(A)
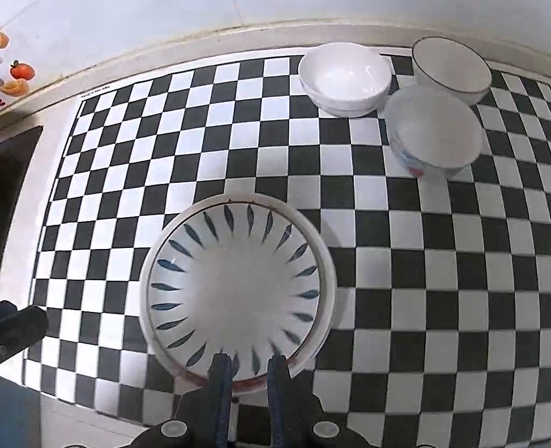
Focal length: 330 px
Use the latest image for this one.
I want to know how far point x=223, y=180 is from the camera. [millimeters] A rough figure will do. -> 414 mm
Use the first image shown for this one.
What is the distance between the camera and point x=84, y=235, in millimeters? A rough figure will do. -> 427 mm
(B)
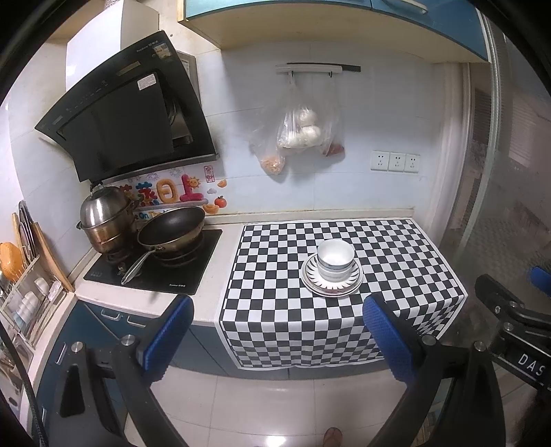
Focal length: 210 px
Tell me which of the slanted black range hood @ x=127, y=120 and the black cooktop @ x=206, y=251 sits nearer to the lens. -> The slanted black range hood
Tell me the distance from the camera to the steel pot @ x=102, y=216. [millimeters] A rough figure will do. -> 701 mm
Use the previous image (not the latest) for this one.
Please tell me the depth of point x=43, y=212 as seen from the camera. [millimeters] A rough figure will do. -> 464 mm
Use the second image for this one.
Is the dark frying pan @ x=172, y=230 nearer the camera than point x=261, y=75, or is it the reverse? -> Point x=261, y=75
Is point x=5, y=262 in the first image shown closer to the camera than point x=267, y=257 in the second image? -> Yes
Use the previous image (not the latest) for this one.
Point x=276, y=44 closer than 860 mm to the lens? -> Yes
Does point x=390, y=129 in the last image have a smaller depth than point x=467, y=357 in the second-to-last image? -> No
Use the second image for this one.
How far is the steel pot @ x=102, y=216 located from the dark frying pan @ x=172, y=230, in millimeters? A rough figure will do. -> 348 mm
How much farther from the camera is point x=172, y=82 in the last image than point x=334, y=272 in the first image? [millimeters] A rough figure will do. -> 182 mm
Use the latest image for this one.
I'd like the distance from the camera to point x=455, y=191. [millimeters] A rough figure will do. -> 689 mm
